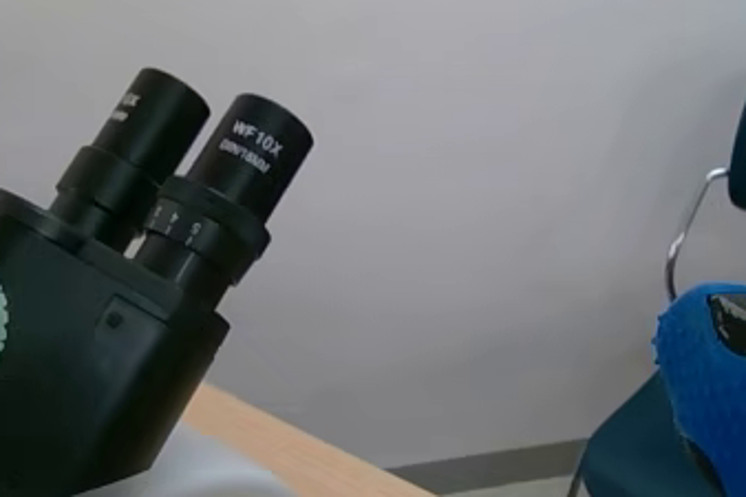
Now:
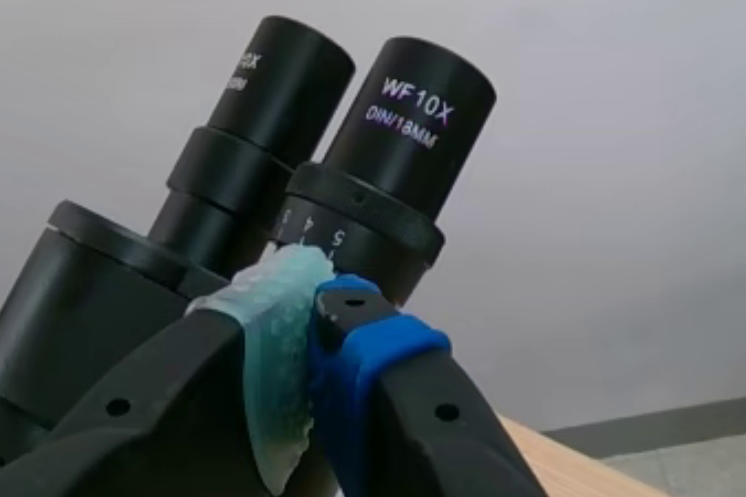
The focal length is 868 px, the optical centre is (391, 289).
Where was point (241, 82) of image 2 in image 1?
[123, 115]
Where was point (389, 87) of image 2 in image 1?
[238, 127]
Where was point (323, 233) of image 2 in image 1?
[185, 224]
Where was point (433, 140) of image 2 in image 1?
[267, 167]
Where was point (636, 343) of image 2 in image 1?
[438, 393]
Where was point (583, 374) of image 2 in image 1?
[389, 420]
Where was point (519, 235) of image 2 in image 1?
[336, 285]
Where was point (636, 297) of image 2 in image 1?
[440, 349]
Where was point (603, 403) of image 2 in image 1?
[406, 448]
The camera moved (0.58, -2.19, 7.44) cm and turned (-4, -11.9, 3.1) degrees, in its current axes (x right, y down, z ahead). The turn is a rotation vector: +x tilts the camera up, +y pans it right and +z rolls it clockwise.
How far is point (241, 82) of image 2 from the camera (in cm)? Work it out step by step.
Match in image 1: (123, 115)
Lens distortion: small
Corrected for the turn = (123, 115) rotated by (4, 11.9, -3.1) degrees = (298, 69)
Parallax in x = 298 - 241 = 57 px
Pixels from centre = 298 - 391 = -93 px
Depth = (focal length * move right - pixels from centre * move ahead) / parallax = (868 * 0.58 - (-93) * 7.44) / 57 = (503.44 - (-691.92)) / 57 = 1195.36 / 57 = 21.0 cm
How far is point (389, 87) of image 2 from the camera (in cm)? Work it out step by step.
Match in image 1: (238, 127)
Lens distortion: small
Corrected for the turn = (238, 127) rotated by (4, 11.9, -3.1) degrees = (409, 70)
Parallax in x = 409 - 389 = 20 px
Pixels from centre = 409 - 391 = 18 px
Depth = (focal length * move right - pixels from centre * move ahead) / parallax = (868 * 0.58 - 18 * 7.44) / 20 = (503.44 - 133.92) / 20 = 369.52 / 20 = 18.5 cm
